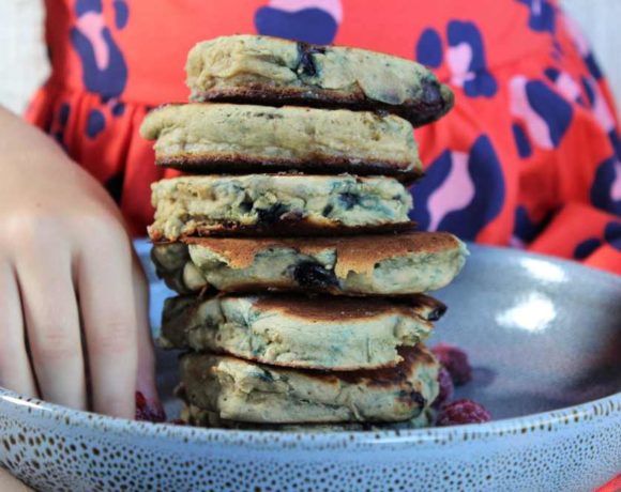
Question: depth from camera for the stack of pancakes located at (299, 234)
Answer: 35.2 centimeters

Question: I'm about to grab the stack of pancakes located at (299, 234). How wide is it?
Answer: 8.3 centimeters

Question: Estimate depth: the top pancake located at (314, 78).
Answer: 35.2 centimeters

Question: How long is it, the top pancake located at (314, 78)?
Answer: 7.2 centimeters

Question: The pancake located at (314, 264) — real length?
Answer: 8.3 centimeters

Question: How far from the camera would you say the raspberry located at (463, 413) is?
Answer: 38.1 centimeters

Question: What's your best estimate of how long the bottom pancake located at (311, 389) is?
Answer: 6.8 centimeters

